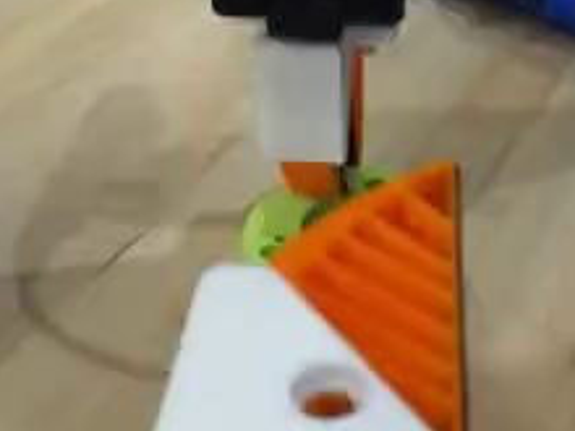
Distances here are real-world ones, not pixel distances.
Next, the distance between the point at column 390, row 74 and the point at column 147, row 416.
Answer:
Just about 25.7 cm.
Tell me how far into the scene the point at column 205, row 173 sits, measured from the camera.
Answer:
I'd say 49.5 cm.
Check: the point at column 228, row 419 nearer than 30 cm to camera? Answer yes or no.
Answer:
yes
